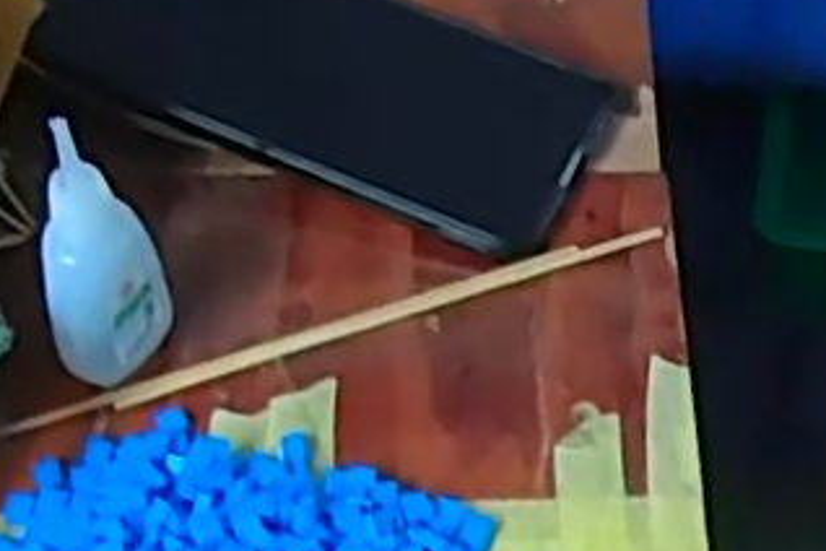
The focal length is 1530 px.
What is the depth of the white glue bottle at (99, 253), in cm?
40.1
